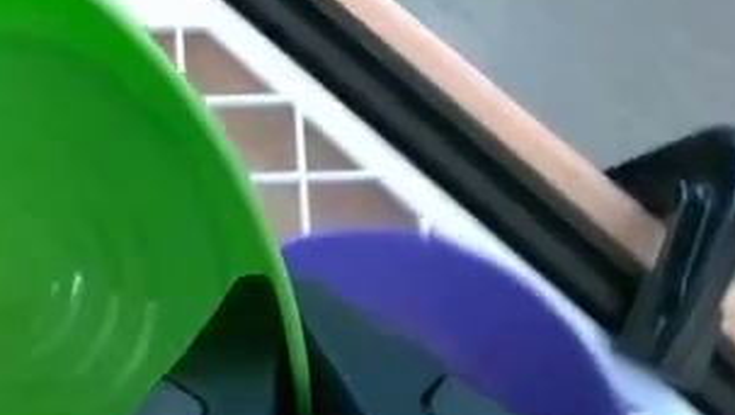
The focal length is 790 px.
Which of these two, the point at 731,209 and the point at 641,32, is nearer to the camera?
the point at 731,209

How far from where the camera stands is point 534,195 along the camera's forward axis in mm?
248

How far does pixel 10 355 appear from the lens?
132mm

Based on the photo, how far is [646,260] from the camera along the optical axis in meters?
0.252

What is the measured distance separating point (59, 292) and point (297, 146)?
118 millimetres

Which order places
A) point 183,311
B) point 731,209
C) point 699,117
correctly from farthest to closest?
point 699,117
point 731,209
point 183,311

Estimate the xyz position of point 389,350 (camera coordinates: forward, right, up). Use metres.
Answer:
(0.084, 0.002, -0.015)

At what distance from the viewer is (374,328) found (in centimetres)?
8.9

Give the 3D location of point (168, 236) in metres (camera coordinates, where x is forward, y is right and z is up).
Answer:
(0.127, -0.033, -0.005)

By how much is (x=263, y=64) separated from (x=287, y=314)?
16.6cm

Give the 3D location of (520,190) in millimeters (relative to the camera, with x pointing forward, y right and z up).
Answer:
(249, 44, 5)

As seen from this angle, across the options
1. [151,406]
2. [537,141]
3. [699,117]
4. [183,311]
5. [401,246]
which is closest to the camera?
[151,406]

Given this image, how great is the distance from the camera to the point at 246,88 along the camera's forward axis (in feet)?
0.789

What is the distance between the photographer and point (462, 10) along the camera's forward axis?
1.239 meters

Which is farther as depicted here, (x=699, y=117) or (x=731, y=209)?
(x=699, y=117)

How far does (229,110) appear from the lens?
238 millimetres

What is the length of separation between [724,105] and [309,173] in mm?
1201

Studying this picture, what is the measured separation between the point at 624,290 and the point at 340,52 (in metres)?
0.109

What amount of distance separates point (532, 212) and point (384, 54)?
0.065 meters

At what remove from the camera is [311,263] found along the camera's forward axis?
0.186 m

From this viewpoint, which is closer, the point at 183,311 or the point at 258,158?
the point at 183,311

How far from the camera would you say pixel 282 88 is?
9.49 inches

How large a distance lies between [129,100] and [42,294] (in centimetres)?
3.8
